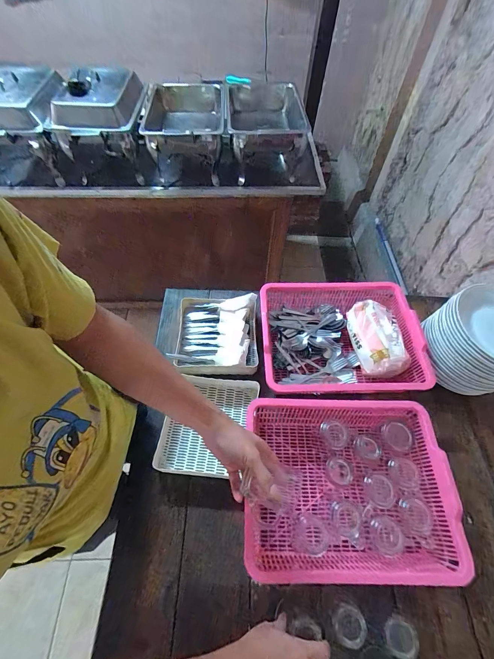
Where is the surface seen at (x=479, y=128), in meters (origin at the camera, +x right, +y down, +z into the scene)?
(0.889, -0.768, 1.138)

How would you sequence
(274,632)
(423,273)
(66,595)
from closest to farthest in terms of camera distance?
(274,632)
(66,595)
(423,273)

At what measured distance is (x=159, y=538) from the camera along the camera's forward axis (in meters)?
0.599

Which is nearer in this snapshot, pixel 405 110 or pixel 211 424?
pixel 211 424

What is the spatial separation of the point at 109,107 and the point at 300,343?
913mm

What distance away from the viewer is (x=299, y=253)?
207.7 cm

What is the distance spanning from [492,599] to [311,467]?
1.293 ft

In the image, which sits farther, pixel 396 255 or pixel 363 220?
pixel 363 220

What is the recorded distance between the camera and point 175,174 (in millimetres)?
1061

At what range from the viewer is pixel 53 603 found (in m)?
1.082

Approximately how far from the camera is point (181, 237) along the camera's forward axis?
132.1 cm

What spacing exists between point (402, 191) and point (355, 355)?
134.7 cm

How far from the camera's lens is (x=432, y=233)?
1.454 m

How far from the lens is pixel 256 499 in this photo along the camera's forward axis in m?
0.481

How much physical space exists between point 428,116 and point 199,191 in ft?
4.187

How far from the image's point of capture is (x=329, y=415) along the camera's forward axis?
0.668m

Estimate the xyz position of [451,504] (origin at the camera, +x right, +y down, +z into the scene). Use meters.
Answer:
(0.373, 0.318, 0.544)

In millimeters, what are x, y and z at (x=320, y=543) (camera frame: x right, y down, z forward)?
(131, 380, 530)

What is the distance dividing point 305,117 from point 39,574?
197.3 centimetres

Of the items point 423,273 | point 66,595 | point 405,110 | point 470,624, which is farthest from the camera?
point 405,110

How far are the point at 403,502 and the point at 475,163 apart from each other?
1.298 meters

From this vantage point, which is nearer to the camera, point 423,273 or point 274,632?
point 274,632

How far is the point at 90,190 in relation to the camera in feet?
3.579
